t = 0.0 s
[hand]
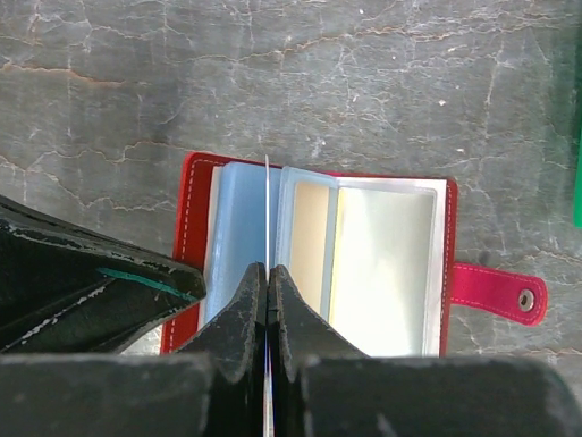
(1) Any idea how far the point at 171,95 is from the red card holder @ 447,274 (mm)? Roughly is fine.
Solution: 169 millimeters
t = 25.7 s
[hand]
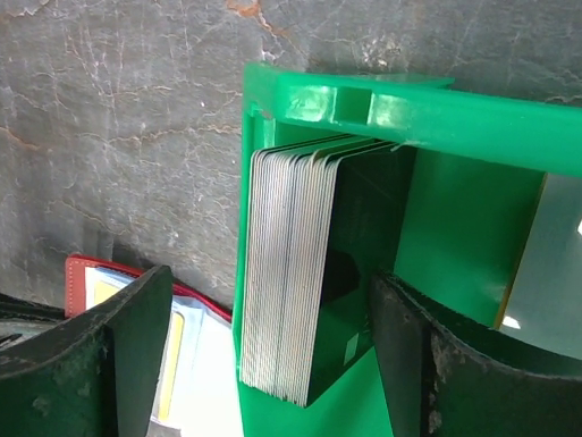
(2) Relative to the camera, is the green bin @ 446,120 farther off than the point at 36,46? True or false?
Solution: false
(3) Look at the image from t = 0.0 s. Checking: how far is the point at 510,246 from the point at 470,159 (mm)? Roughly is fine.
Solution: 49 millimeters
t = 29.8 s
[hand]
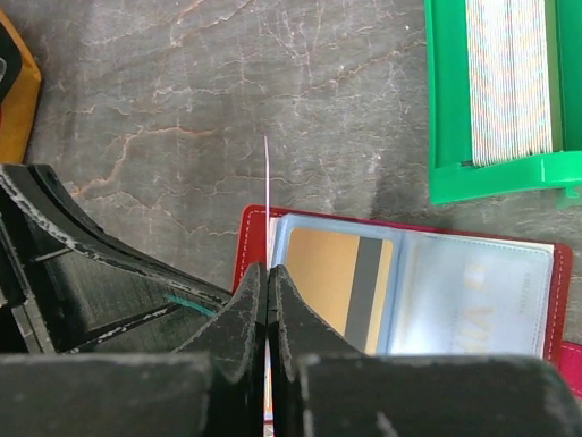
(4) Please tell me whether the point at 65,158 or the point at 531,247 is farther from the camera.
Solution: the point at 65,158
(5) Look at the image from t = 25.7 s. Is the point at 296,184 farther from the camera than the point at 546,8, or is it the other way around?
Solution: the point at 546,8
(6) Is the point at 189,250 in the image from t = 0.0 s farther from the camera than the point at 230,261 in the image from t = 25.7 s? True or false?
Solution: false
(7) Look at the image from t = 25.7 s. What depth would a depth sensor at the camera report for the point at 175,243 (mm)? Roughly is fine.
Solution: 233 millimeters
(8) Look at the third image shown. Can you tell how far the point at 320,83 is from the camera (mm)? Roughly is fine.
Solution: 260 millimeters
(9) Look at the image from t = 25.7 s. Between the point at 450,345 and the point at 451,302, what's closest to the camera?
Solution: the point at 450,345
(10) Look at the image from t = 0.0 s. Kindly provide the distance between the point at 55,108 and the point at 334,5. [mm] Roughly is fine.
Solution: 160 millimeters
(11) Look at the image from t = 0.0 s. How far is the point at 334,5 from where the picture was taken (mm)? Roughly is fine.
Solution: 233 millimeters
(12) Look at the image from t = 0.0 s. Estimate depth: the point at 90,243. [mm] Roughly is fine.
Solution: 140 millimeters
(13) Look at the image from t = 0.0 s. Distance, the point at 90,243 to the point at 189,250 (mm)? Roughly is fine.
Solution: 39 millimeters
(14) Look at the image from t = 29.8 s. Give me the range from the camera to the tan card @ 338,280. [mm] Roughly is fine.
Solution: 215 millimeters
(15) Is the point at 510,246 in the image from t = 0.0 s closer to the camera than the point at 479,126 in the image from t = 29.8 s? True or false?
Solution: false
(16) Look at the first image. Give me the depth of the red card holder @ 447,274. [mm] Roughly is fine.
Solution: 217 millimeters
